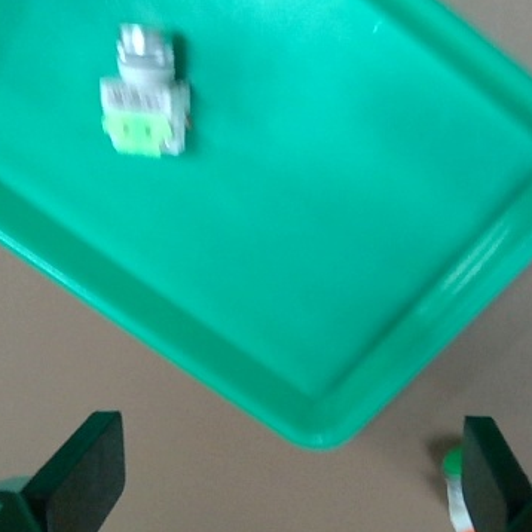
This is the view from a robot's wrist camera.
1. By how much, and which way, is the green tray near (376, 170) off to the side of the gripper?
Right: 0.035 meters
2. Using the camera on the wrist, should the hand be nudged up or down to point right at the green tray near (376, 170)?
Up
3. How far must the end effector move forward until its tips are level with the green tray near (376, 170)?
Roughly 0.160 meters
